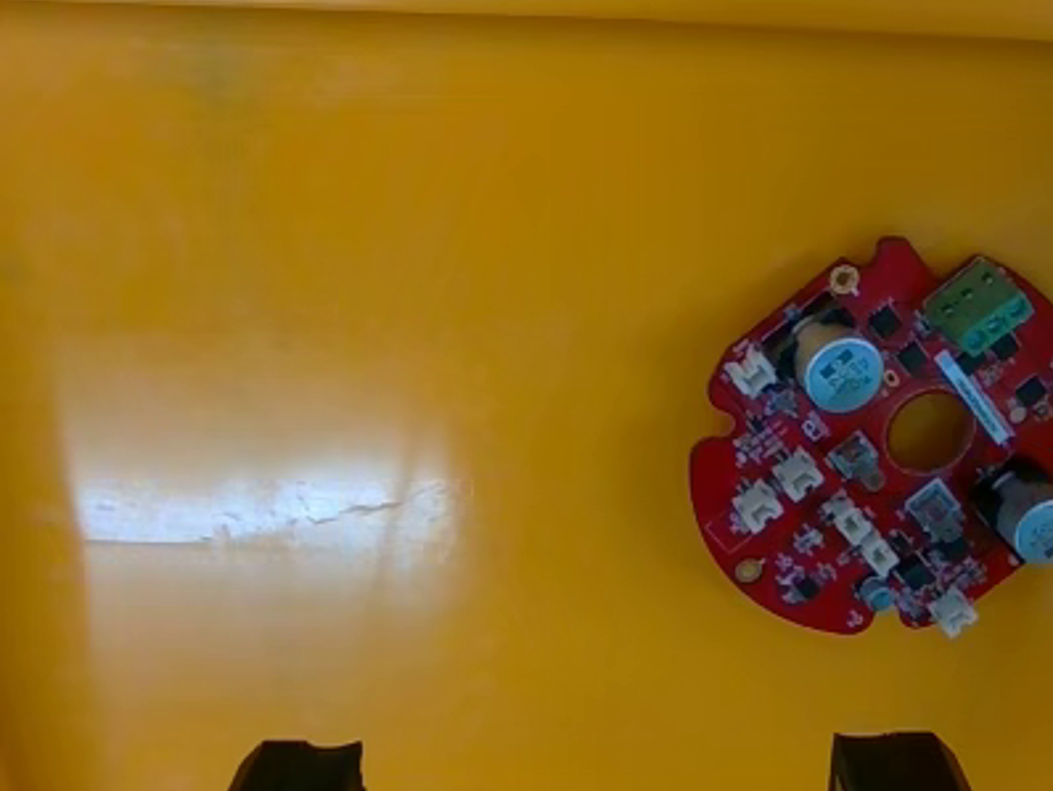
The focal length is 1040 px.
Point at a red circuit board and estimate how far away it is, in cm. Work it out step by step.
Position in the image: (1038, 390)
Endpoints: (740, 589), (1040, 295)
Size in pixels = sqrt((1040 - 740)^2 + (589 - 295)^2) = 420 px
Real size: about 9.1 cm
Depth = focal length * real size / size in pixels = 1040 * 9.1 / 420 = 22.5 cm
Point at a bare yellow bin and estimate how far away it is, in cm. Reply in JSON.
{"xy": [292, 130], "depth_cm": 20.2}
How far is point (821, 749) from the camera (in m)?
0.28
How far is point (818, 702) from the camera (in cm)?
26.8
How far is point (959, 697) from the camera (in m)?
0.27
